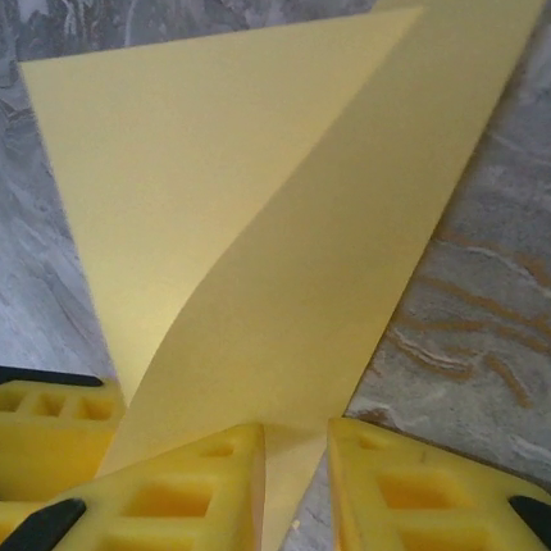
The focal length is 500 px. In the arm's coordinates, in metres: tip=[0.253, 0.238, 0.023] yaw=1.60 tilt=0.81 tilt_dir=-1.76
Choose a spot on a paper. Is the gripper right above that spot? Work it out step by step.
Paper: at (265, 204)
Going straight down, the gripper lands at: (311, 435)
Gap right in the picture ≈ -0.008 m
Gap up in the picture ≈ 0.044 m
Picture right, in the arm's axes = (cos(yaw), sin(yaw)) = (cos(1.60), sin(1.60)) = (-0.029, 1.000)
Picture up, in the arm's axes = (-sin(yaw), cos(yaw)) = (-1.000, -0.029)
Move = gap right * picture right + gap up * picture up = -0.008 * (-0.029, 1.000) + 0.044 * (-1.000, -0.029) = (-0.044, -0.009) m
Target = tip + move = (0.253, 0.238) + (-0.044, -0.009) = (0.209, 0.229) m
Distance to move = sqrt((-0.044)^2 + (-0.009)^2) = 0.045 m
Lined up (within 0.02 m)? 0.045 >= 0.02, so no
